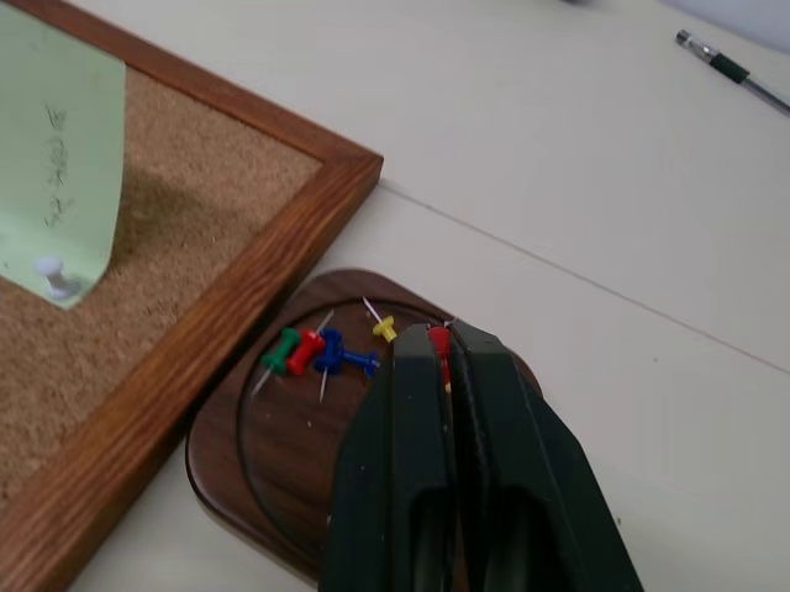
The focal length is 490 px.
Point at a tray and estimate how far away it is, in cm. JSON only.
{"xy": [248, 463], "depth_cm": 12.5}
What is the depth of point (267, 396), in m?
0.136
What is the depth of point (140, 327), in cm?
13.8
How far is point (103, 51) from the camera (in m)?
0.203
